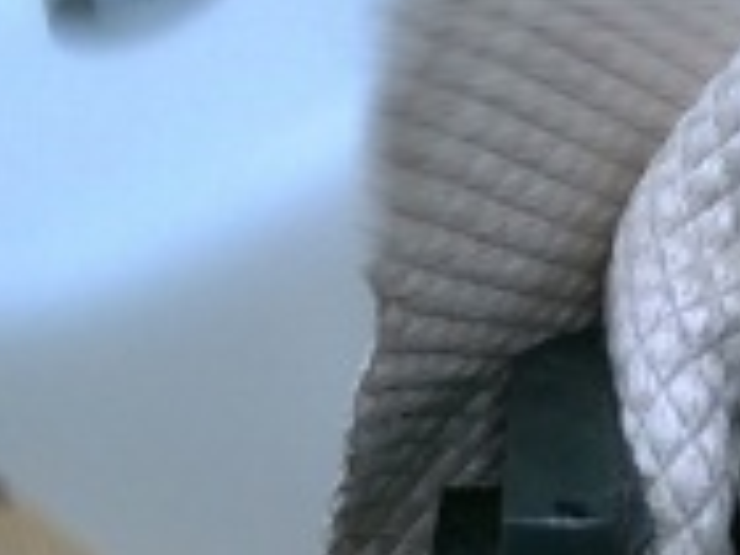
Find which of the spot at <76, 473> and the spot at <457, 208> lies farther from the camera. spot at <76, 473>
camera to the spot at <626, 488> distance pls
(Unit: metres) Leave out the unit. 0.08
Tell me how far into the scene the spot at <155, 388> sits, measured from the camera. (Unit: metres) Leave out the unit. 0.10
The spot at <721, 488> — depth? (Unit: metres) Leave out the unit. 0.08
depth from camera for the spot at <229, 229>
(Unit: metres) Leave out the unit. 0.09
